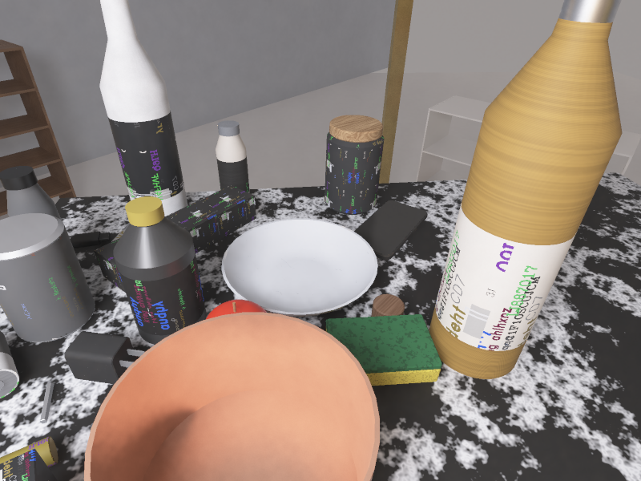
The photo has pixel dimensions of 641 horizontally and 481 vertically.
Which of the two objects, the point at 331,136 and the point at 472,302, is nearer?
the point at 472,302

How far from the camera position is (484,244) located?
31.6cm

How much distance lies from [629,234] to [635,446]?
1.220 feet

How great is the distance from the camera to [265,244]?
527 mm

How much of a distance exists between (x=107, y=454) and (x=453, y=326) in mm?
284

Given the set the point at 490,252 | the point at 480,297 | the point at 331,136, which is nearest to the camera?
the point at 490,252

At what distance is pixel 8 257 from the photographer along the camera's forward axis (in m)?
0.347

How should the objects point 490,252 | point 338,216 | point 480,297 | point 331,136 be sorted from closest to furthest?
point 490,252, point 480,297, point 331,136, point 338,216

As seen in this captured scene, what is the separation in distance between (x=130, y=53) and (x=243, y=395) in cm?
40.0

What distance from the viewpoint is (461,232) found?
33.6 centimetres

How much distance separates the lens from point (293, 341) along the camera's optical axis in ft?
1.065

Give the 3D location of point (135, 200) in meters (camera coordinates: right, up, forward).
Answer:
(-0.164, 0.036, 0.363)

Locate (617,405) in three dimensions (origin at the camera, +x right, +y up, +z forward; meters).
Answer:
(0.266, -0.147, 0.367)

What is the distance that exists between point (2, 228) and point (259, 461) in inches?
12.27

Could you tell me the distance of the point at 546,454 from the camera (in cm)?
32.9

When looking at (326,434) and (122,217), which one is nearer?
(326,434)

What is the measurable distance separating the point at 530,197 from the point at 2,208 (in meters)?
2.158

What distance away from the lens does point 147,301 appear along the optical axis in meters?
0.374

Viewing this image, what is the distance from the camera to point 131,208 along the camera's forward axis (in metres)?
0.351

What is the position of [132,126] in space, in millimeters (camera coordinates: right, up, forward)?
(-230, 140, 503)

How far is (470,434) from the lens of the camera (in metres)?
0.341

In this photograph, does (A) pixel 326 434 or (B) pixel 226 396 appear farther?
(B) pixel 226 396

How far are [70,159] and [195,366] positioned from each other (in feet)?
8.809
